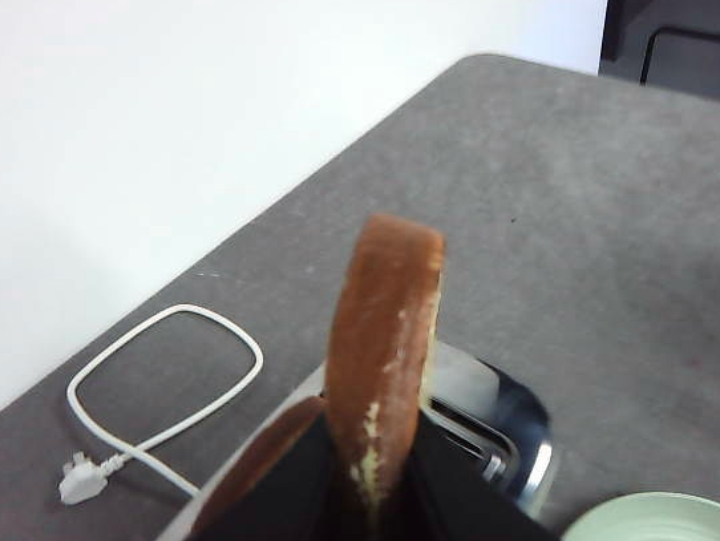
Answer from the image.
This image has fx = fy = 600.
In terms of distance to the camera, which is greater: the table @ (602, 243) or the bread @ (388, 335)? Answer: The table.
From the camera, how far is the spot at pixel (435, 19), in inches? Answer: Roughly 38.0 in.
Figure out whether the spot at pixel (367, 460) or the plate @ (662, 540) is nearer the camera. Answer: The spot at pixel (367, 460).
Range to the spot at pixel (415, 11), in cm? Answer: Roughly 91.5 cm.
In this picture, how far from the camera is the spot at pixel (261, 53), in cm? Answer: Roughly 71.5 cm.
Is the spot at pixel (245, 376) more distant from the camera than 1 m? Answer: No.
